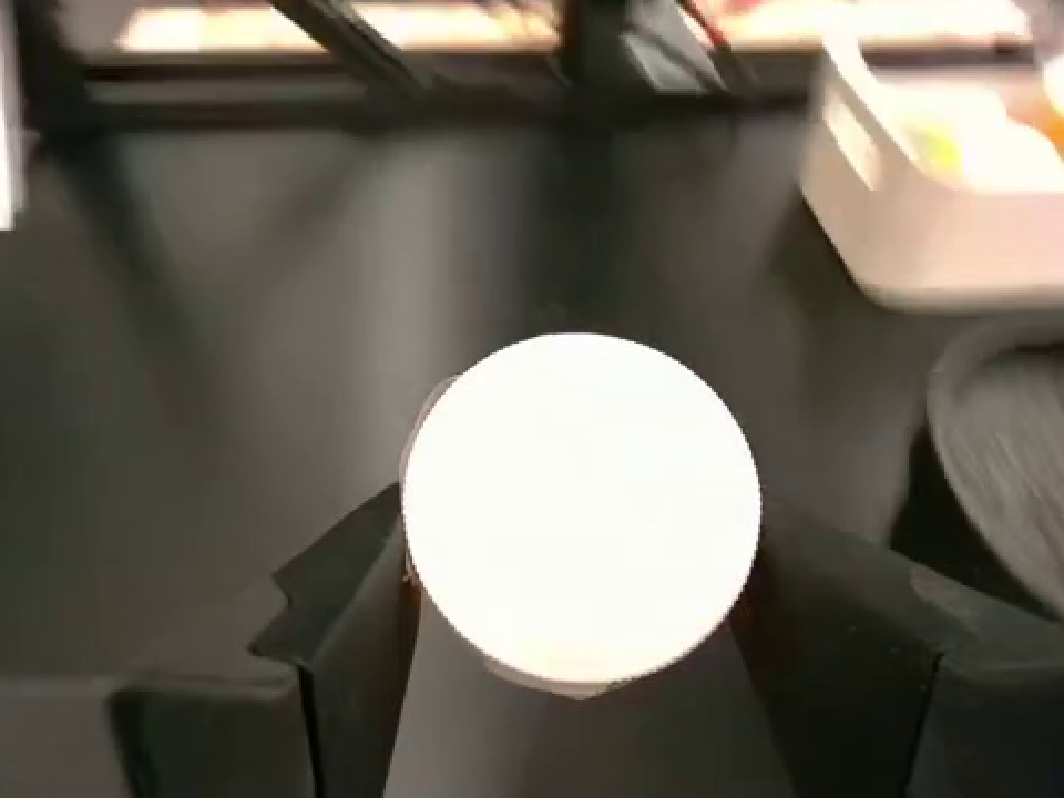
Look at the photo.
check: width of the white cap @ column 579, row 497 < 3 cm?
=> no
